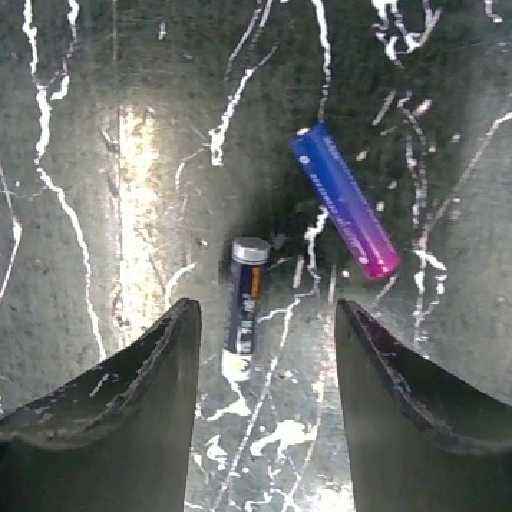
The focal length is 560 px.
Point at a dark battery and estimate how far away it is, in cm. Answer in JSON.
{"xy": [245, 306], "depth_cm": 15.7}
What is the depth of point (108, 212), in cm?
16.2
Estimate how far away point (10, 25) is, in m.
0.147
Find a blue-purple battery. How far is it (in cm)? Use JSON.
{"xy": [343, 200], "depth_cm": 14.4}
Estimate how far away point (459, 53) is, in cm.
13.8
